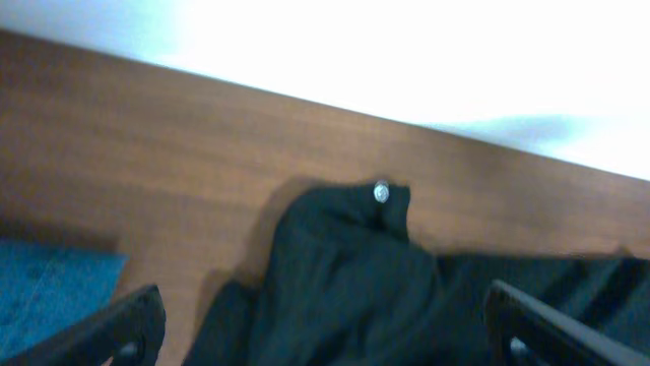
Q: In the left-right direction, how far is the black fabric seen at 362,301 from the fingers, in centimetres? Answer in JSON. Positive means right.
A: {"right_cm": 3.8}
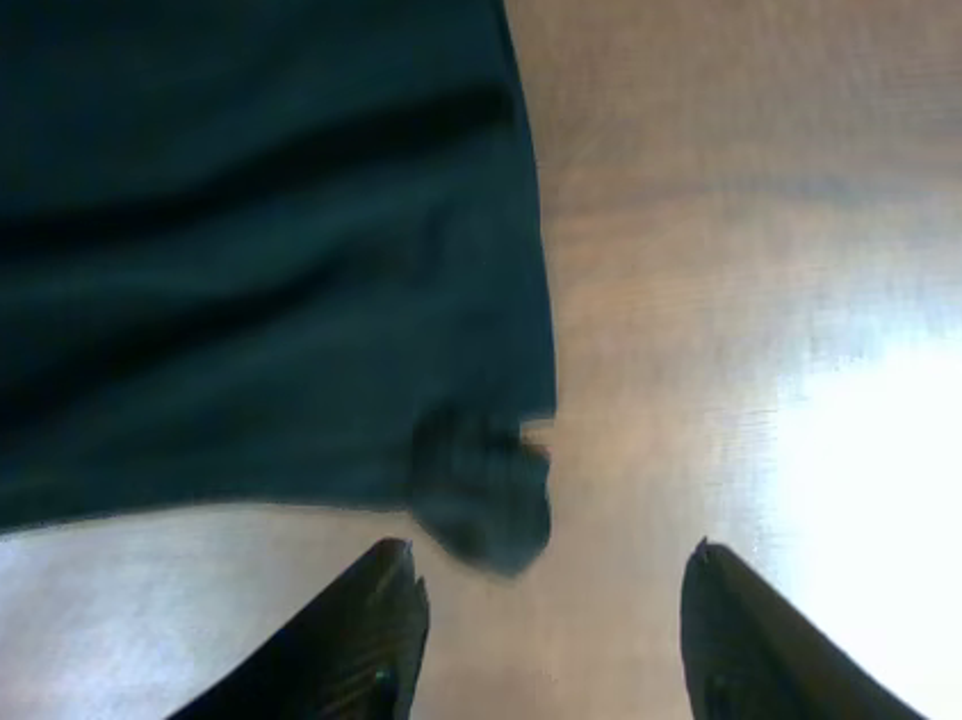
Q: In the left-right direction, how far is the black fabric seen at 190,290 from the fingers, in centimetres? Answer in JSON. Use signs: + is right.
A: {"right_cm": -13.7}
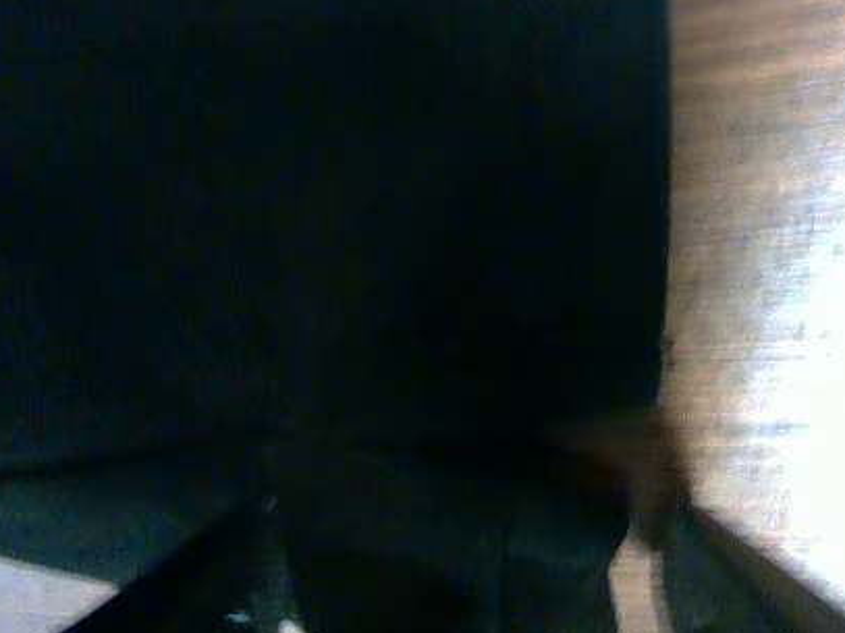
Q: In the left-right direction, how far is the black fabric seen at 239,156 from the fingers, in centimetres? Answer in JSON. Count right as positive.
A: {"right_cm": -2.9}
